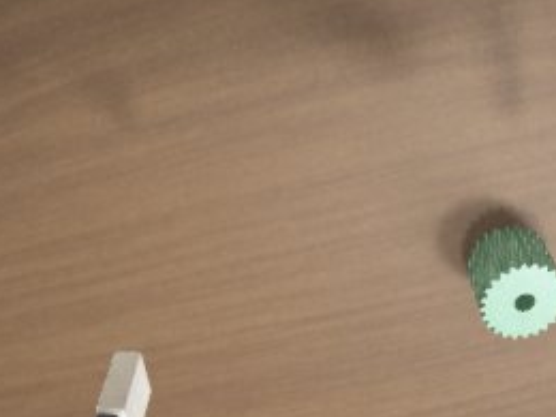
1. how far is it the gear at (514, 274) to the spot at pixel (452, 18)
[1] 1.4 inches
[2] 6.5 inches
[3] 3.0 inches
[3] 3.0 inches
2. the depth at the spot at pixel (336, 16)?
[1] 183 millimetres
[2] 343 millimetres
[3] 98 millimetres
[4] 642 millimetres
[1] 183 millimetres
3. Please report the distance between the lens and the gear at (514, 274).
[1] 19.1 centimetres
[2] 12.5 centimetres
[1] 19.1 centimetres
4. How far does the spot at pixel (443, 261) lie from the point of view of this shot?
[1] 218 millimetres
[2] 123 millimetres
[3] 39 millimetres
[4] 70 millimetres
[1] 218 millimetres
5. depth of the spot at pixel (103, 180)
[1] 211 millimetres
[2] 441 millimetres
[1] 211 millimetres
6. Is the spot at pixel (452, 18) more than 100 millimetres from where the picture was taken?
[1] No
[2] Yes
[2] Yes
